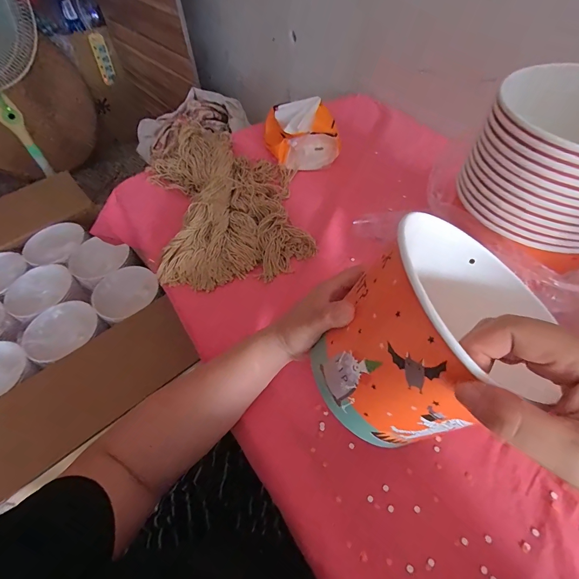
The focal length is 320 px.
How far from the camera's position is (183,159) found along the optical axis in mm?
561

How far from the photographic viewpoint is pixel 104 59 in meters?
1.770

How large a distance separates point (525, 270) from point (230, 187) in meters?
0.398

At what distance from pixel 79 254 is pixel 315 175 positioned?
0.771 m

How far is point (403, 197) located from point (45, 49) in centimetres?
198.3

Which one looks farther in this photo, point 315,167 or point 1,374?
point 1,374

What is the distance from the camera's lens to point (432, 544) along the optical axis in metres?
0.279

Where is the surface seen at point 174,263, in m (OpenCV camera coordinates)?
(-0.162, -0.036, 0.454)

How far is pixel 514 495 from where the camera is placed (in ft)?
0.970

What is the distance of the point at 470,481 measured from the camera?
0.997ft

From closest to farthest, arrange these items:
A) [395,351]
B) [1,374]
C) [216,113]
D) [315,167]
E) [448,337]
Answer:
[448,337] < [395,351] < [315,167] < [1,374] < [216,113]

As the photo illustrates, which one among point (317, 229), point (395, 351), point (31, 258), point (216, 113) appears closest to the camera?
point (395, 351)

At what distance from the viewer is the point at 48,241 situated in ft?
3.036

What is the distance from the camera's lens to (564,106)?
31.0cm

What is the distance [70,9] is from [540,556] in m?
2.606

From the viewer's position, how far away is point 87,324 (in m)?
0.805

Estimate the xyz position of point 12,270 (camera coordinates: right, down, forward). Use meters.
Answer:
(-0.792, -0.055, 0.924)

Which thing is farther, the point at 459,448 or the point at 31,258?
the point at 31,258

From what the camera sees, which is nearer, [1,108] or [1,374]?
[1,374]

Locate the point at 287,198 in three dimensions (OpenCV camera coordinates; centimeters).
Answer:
(-0.3, -15.2, 54.2)

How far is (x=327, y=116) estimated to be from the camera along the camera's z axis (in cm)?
57.1

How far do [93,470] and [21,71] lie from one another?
4.375 ft

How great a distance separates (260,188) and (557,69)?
1.189 ft
